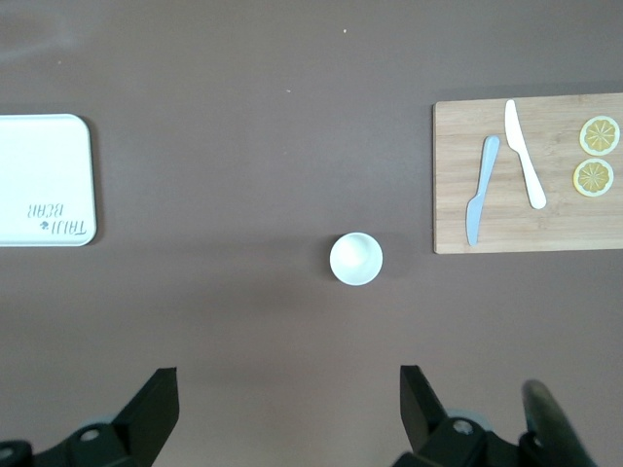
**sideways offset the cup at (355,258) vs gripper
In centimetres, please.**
right by 8.2

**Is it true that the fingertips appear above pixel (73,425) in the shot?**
yes

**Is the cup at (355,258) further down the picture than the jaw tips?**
no

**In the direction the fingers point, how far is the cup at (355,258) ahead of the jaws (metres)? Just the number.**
0.439

